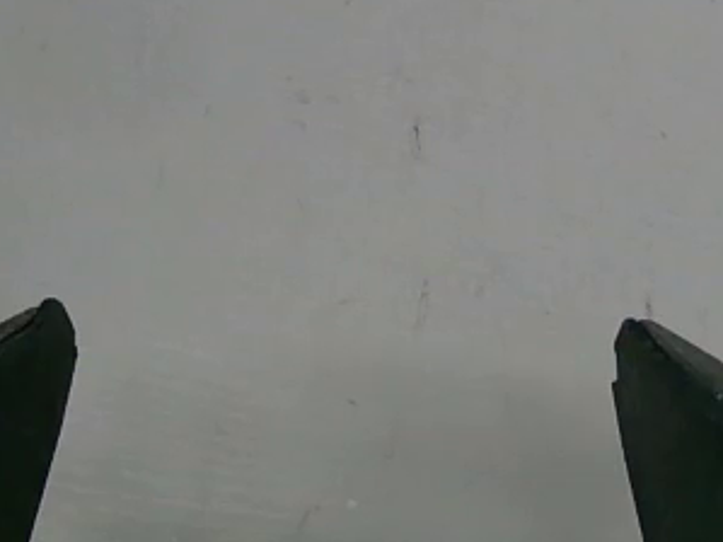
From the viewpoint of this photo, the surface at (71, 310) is 24.4 cm away.
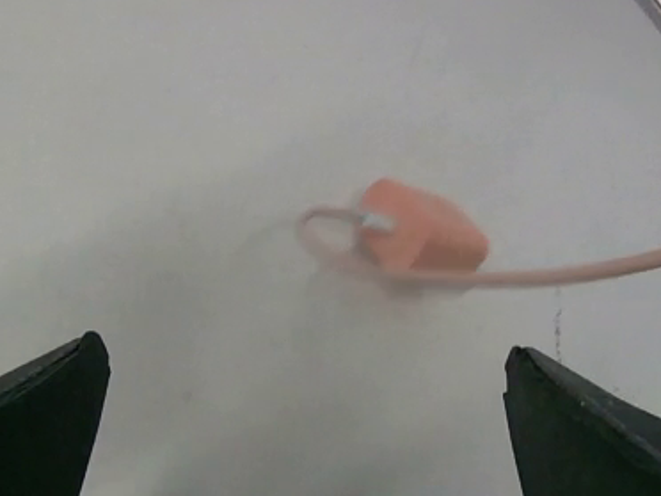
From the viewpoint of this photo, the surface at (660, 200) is 40.8 cm away.
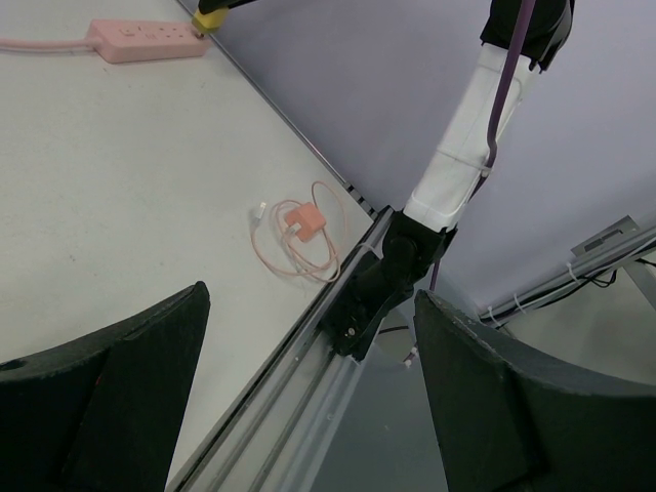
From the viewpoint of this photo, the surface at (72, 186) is 36.2 cm away.
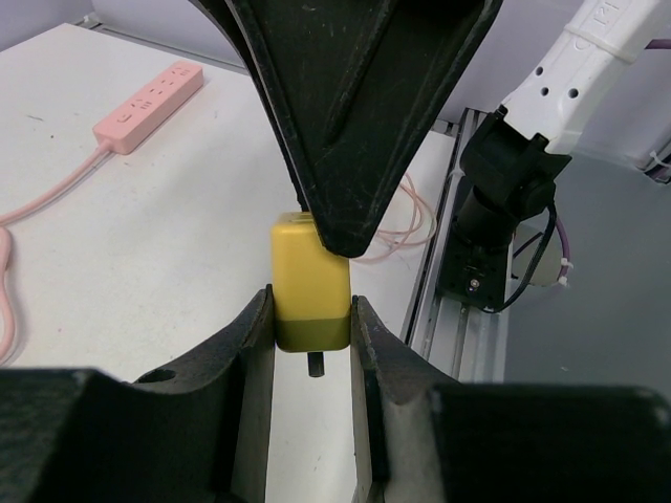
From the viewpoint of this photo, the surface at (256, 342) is 9.9 cm away.
